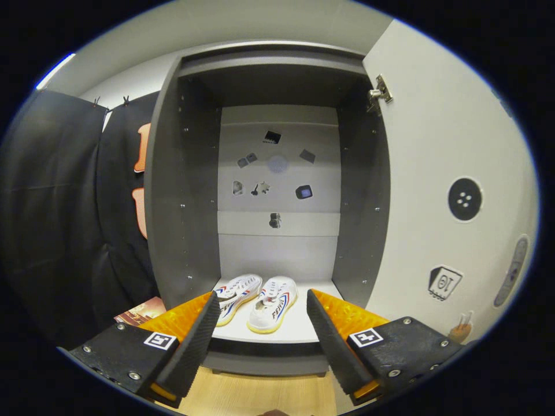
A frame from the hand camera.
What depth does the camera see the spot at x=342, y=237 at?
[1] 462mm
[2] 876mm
[1] 462mm
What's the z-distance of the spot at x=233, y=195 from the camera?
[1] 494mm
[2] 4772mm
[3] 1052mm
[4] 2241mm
[1] 494mm
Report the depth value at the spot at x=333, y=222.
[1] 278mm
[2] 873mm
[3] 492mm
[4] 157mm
[3] 492mm
